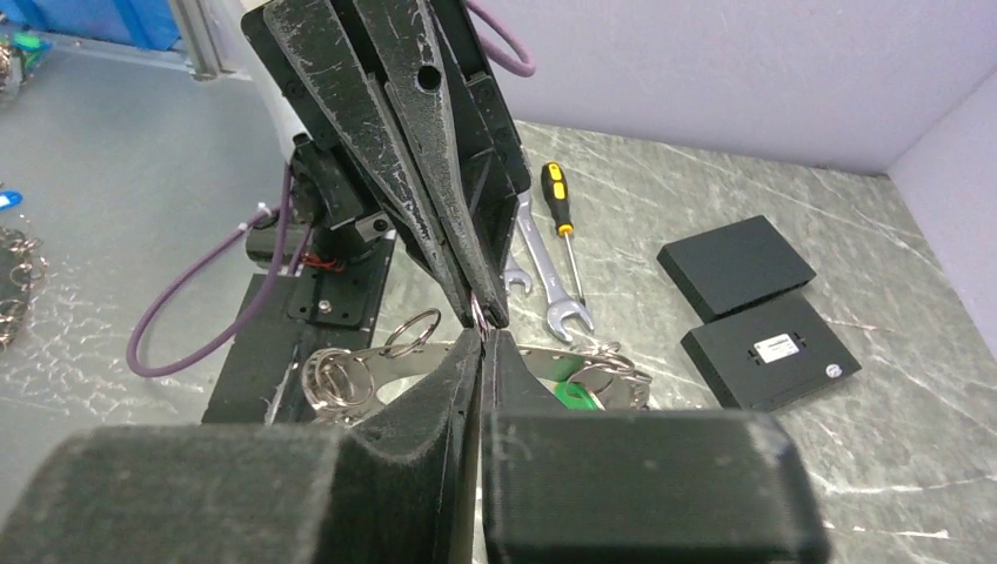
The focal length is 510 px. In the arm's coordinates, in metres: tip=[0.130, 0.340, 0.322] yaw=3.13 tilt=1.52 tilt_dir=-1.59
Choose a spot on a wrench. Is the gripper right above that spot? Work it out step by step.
Wrench: at (562, 304)
Where the gripper would land: (442, 542)
Gap right in the picture ≈ 0.105 m
Gap up in the picture ≈ 0.227 m
Picture right, in the arm's axes = (cos(yaw), sin(yaw)) = (cos(3.13), sin(3.13)) = (-1.000, 0.012)
Picture up, in the arm's axes = (-sin(yaw), cos(yaw)) = (-0.012, -1.000)
Move = gap right · picture right + gap up · picture up = 0.105 · (-1.000, 0.012) + 0.227 · (-0.012, -1.000) = (-0.108, -0.226) m
Target = tip + move = (0.130, 0.340) + (-0.108, -0.226) = (0.022, 0.114) m
Distance to move = √((-0.108)² + (-0.226)²) = 0.250 m
Lined up (within 0.02 m)? 0.250 ≥ 0.02, so no
